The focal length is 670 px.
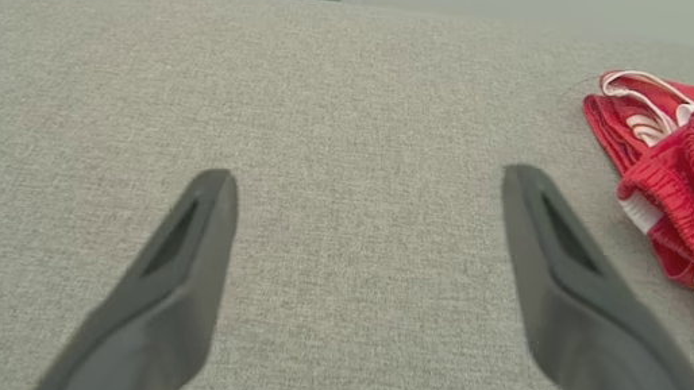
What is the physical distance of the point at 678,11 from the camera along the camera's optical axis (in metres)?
0.739

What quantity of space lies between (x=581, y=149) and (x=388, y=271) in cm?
15.3

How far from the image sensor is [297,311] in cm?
27.8

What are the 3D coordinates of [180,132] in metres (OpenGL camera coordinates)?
(-0.089, 0.033, -0.351)

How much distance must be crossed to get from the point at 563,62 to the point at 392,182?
0.613 feet

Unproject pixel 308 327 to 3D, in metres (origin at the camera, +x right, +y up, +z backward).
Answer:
(-0.016, -0.053, -0.273)

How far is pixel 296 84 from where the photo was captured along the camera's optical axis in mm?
396

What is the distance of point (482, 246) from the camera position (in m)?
0.318

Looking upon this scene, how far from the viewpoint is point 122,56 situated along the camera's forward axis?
1.319ft

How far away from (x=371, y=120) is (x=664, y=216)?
0.158 metres

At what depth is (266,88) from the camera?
391 mm

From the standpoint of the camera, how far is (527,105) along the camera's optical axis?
0.407 meters

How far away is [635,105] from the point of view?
37.6 cm

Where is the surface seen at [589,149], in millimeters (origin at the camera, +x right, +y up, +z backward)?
(138, 26, -381)

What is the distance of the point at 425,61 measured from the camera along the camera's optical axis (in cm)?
43.2
